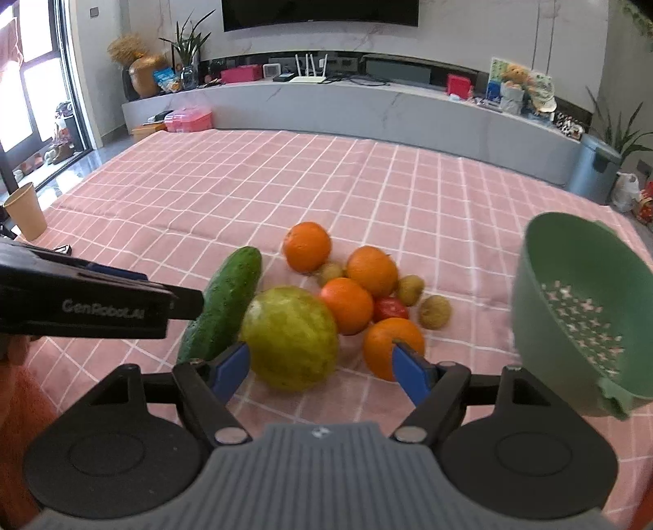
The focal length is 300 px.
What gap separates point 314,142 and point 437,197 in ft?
0.84

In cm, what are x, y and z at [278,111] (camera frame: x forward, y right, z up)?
(163.0, -25.9, 98.2)

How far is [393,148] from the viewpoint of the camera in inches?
19.53

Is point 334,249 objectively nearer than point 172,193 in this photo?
Yes

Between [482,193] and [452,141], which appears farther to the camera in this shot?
[452,141]

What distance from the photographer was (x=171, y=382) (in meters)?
0.08

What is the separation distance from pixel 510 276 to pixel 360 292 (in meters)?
0.17

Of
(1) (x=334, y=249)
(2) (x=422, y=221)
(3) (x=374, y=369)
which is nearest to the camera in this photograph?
(3) (x=374, y=369)

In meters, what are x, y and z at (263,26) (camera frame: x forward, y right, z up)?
(1.445, -0.376, 1.593)

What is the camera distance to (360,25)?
1310 mm

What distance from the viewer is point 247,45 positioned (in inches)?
61.76

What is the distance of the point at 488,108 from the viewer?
1.26 metres

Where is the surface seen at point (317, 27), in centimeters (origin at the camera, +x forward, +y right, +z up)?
(138.8, -3.0, 148.7)

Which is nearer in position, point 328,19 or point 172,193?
point 172,193

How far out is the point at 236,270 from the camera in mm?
242

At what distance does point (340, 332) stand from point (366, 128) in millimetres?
1606

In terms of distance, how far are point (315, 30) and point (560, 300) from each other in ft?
6.29

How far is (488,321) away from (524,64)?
5.978ft

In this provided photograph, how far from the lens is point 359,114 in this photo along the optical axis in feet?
4.96

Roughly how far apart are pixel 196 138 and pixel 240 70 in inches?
59.28

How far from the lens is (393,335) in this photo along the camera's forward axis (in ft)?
0.63

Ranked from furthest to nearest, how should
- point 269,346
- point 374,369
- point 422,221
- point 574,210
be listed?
point 574,210 → point 422,221 → point 374,369 → point 269,346

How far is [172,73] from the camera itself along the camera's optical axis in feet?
5.57
